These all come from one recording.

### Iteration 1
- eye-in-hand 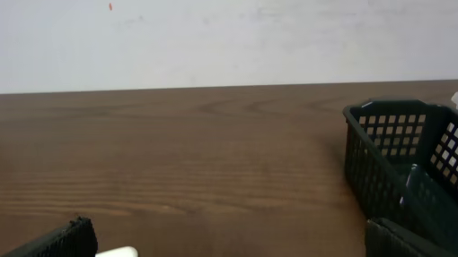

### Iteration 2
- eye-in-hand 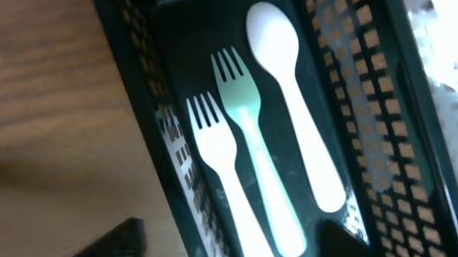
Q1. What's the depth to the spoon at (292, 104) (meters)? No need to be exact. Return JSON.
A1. {"result_m": 0.21}

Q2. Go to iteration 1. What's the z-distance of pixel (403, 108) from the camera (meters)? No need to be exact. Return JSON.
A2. {"result_m": 0.35}

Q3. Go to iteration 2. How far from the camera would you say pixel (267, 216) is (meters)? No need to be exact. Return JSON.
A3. {"result_m": 0.21}

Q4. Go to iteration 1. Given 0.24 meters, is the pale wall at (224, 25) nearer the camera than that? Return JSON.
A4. {"result": false}

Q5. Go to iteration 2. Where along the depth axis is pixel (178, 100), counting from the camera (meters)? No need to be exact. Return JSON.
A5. {"result_m": 0.20}

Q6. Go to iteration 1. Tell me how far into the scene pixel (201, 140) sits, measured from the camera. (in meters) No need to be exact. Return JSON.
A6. {"result_m": 0.45}

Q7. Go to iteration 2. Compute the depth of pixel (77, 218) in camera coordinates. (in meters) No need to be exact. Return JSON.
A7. {"result_m": 0.21}

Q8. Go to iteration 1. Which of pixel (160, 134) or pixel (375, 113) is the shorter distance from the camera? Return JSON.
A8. {"result": "pixel (375, 113)"}

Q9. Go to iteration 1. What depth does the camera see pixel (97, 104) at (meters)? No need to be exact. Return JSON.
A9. {"result_m": 0.56}

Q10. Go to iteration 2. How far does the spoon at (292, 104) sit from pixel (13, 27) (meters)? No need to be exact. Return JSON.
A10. {"result_m": 0.20}

